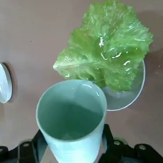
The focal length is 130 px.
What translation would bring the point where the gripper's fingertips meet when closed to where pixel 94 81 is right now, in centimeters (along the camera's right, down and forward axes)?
(2.9, -5.6, 6.5)

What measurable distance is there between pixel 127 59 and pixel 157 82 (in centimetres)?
7.1

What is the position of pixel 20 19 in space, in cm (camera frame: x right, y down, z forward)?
(-19.8, -20.2, 43.0)

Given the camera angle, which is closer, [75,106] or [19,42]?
[75,106]

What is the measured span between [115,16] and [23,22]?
36.2cm

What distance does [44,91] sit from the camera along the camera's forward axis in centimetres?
40.2

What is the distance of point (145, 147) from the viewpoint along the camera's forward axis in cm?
9.4

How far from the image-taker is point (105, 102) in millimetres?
120

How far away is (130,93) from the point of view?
0.187m

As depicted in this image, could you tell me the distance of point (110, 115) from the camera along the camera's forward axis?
0.855ft

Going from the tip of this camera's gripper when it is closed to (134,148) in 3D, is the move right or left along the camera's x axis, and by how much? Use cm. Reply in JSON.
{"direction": "right", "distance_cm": 4.7}

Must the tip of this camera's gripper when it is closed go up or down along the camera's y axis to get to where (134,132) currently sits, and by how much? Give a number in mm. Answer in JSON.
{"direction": "down", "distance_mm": 37}

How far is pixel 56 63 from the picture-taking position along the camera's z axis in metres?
0.239

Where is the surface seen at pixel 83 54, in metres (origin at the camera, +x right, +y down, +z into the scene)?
(0.003, -0.041, 0.198)

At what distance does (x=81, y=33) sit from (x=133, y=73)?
0.313 ft

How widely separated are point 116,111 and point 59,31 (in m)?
0.229

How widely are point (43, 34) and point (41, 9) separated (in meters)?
0.064

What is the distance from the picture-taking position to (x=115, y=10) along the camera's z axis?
165 millimetres

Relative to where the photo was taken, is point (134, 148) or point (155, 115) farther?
point (155, 115)

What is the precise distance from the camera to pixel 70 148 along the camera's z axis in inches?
4.25

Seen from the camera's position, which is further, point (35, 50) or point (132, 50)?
point (35, 50)

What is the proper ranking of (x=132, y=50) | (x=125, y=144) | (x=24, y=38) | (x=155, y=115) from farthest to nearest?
(x=24, y=38)
(x=155, y=115)
(x=132, y=50)
(x=125, y=144)

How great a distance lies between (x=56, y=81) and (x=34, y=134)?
259 mm

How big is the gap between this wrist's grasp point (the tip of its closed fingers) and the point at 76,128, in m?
0.021

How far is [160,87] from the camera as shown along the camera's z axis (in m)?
0.196

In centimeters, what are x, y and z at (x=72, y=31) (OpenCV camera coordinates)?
(-2.1, -11.1, 29.4)

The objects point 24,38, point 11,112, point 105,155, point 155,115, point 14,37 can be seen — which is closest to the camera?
point 105,155
